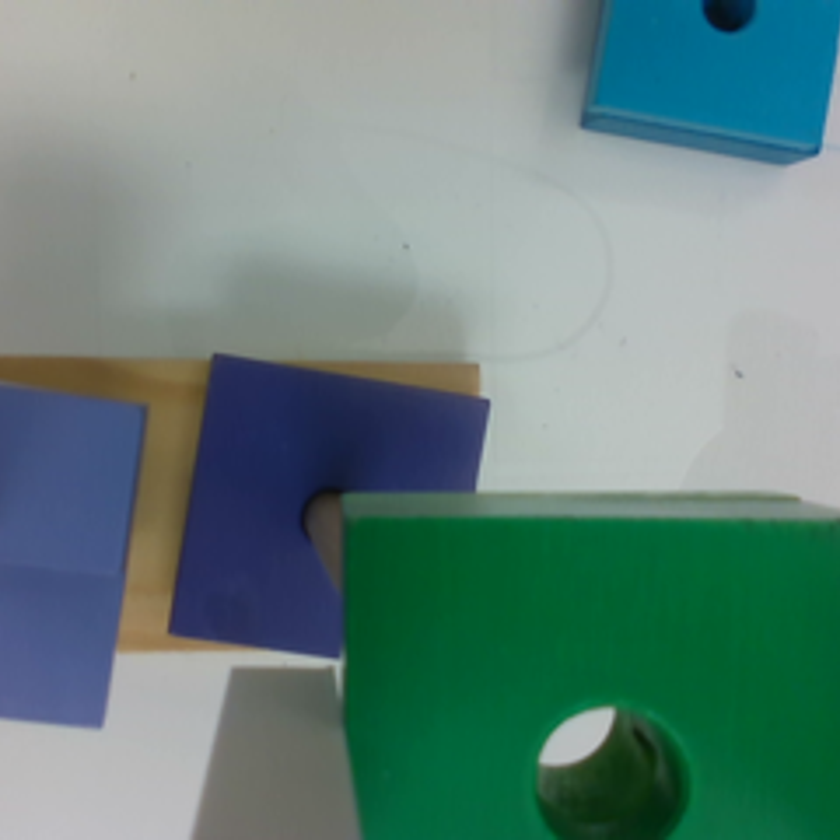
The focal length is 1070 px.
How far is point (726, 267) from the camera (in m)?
0.338
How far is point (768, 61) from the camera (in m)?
0.310
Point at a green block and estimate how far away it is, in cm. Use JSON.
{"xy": [666, 631], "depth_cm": 10.8}
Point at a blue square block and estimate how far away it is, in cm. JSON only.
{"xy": [712, 71], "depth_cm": 30.9}
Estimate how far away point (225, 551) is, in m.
0.291
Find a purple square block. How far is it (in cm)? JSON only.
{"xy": [253, 498], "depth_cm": 29.1}
